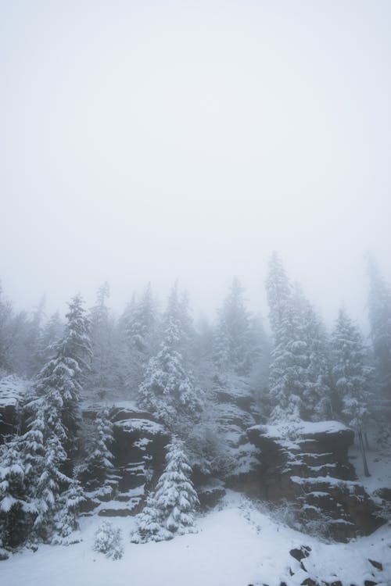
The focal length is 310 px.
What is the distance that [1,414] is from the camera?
64.5ft

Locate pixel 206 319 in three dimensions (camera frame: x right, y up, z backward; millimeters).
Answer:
(1951, -4985, -56719)

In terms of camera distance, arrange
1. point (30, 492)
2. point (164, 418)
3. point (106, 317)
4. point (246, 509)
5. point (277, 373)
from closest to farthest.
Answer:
1. point (30, 492)
2. point (246, 509)
3. point (164, 418)
4. point (277, 373)
5. point (106, 317)

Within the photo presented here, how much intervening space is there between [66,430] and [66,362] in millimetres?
4351

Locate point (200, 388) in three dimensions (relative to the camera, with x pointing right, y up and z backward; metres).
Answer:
(0.54, -10.16, -32.56)

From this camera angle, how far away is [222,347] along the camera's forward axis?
40.2 m

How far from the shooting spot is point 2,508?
47.5 feet

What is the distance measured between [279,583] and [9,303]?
1641 inches

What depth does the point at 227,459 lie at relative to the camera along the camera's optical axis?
2750cm

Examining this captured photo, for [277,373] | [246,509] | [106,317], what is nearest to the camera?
[246,509]

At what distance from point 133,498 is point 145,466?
2.46 metres

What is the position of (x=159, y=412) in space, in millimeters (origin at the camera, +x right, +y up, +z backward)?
(-3157, -10650, -27234)

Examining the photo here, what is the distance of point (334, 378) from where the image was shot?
34.0 metres

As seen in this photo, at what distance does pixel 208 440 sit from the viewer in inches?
1102

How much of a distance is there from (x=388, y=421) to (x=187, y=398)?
21.5m

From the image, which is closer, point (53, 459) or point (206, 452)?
point (53, 459)

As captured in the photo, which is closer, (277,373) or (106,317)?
(277,373)

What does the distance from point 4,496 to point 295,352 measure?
1022 inches

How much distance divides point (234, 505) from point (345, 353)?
17263mm

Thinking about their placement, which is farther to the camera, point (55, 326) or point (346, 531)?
point (55, 326)

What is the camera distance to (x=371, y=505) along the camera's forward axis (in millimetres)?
21312

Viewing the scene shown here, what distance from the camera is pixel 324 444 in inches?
958

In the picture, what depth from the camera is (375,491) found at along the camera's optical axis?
77.9ft
